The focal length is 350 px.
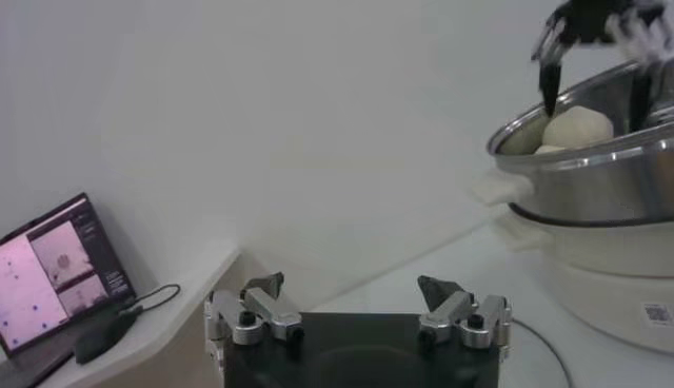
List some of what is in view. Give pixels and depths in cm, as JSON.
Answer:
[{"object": "laptop", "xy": [63, 277], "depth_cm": 77.3}]

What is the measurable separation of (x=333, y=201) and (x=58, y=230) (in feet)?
2.003

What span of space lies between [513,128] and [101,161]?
799 millimetres

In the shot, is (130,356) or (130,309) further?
(130,309)

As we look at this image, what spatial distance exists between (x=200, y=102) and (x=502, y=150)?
1.874ft

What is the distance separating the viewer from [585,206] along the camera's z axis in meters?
0.305

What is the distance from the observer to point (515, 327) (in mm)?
443

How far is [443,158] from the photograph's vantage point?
0.690m

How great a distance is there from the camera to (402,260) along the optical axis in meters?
0.740

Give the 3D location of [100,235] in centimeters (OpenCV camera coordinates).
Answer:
(-52.0, 8.8, 75.0)

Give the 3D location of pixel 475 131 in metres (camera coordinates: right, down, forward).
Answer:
(0.267, -0.125, 0.674)

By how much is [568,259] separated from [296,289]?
0.551m

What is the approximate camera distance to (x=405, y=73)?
25.99 inches

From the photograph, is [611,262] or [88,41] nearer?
[611,262]

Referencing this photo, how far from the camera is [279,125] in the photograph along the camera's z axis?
70.0 cm

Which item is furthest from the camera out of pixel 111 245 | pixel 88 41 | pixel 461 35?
pixel 111 245

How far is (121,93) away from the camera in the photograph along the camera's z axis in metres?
0.708

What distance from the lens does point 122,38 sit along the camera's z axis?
0.684m
